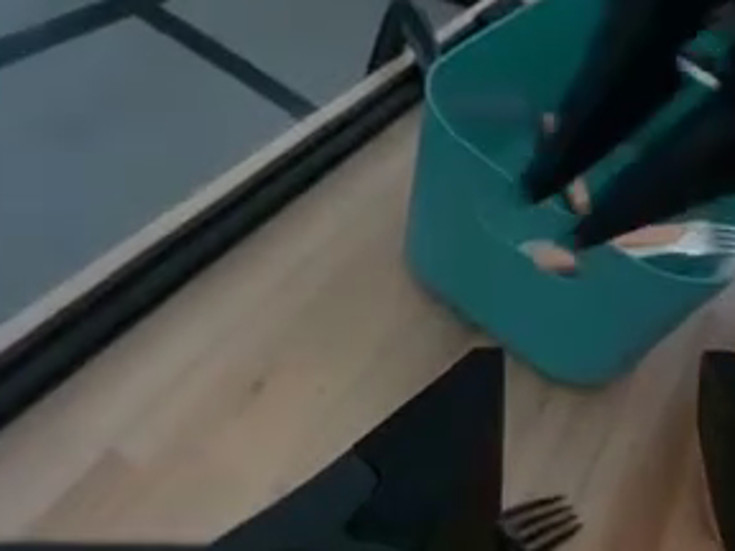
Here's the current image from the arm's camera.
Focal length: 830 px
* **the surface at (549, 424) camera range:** 44 cm
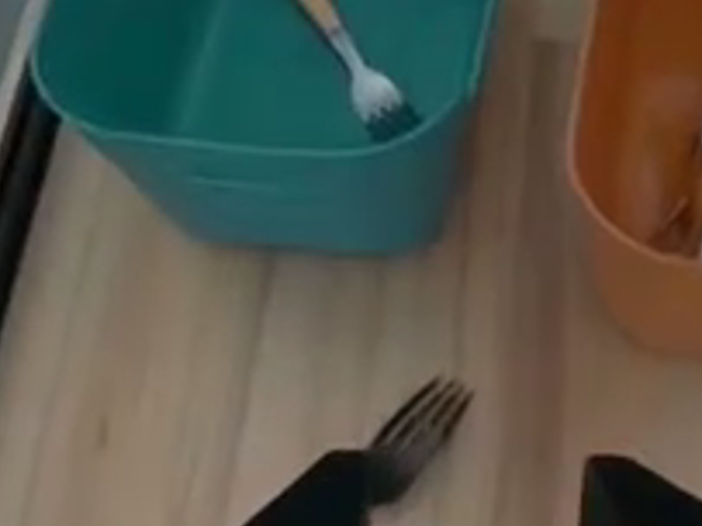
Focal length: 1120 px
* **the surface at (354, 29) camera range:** 60 cm
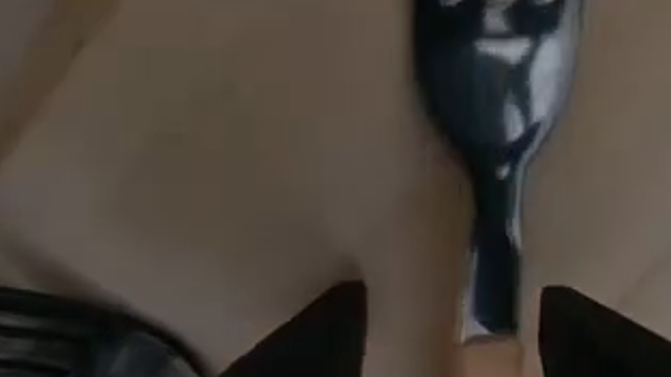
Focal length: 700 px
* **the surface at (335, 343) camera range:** 8 cm
